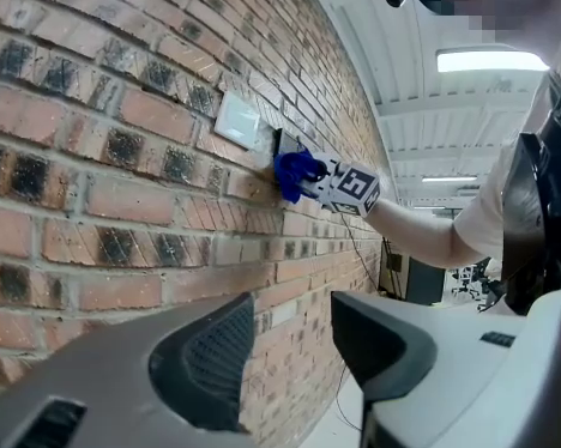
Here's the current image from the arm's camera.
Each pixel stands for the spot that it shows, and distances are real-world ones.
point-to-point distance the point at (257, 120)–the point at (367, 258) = 1344 mm
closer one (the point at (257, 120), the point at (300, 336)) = the point at (257, 120)
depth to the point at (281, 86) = 403 mm
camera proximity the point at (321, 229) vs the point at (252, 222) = the point at (252, 222)
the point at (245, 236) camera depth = 354 mm
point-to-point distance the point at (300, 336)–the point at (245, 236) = 437 mm
